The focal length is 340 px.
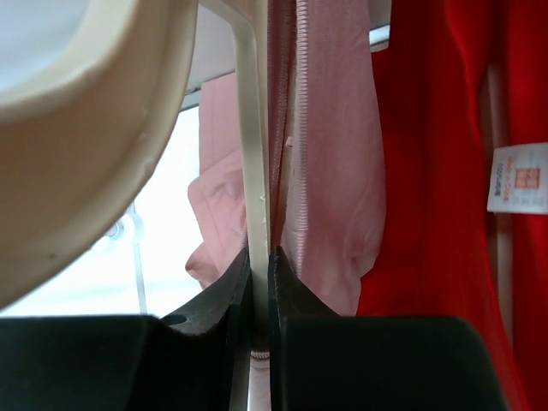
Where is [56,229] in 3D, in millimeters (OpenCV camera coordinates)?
(-47, 5, 72)

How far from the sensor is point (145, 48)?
7.8cm

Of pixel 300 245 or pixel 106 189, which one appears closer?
pixel 106 189

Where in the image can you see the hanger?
(94, 138)

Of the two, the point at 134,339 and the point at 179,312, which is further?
the point at 179,312

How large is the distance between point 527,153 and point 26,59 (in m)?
0.558

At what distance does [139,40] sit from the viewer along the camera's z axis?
2.97 inches

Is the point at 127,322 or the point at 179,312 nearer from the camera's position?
the point at 127,322

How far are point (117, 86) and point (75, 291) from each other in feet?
2.134

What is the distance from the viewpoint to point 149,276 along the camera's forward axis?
0.564m

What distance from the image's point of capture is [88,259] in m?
0.603

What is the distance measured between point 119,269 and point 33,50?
346 millimetres

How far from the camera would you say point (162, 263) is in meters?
0.558

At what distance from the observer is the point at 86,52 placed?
0.068 meters

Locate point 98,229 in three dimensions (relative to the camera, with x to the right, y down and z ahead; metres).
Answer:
(-0.041, 0.005, 0.077)

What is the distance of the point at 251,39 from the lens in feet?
0.316

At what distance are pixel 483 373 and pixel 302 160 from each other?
0.345ft

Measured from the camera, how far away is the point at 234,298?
0.290ft
